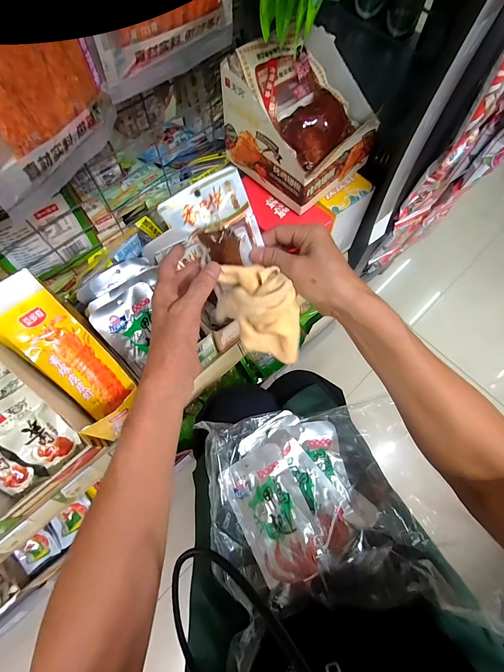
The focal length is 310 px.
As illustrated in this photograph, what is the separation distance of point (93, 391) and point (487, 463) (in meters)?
0.481

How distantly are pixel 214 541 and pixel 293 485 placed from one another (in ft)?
0.375

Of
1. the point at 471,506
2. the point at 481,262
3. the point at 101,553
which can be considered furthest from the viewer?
the point at 481,262

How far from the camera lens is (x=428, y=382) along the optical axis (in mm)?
323

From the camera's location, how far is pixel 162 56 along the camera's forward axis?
0.953ft

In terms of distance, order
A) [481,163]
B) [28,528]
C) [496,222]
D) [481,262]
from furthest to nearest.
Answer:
[481,262] → [496,222] → [28,528] → [481,163]

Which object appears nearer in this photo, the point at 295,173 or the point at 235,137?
the point at 295,173

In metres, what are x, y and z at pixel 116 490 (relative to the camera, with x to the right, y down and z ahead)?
(-0.119, 0.135, 0.273)

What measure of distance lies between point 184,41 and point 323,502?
507 mm

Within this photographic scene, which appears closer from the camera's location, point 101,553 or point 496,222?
point 101,553

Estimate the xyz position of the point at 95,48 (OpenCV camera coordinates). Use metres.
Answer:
(-0.126, -0.232, 0.252)

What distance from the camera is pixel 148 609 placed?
0.271 m

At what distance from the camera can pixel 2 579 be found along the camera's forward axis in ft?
1.938

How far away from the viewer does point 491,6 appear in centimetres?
26.6

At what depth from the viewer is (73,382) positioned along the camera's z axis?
0.434 m

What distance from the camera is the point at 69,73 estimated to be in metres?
0.234

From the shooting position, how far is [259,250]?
37.2 centimetres

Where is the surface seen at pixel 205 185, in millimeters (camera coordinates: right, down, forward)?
(-50, -161, 334)

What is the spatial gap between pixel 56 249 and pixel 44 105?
28.6 cm

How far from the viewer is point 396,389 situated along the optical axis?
1.145ft

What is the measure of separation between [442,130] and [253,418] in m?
0.441

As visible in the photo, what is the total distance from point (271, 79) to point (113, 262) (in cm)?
34.2

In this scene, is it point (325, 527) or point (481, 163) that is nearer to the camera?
point (325, 527)
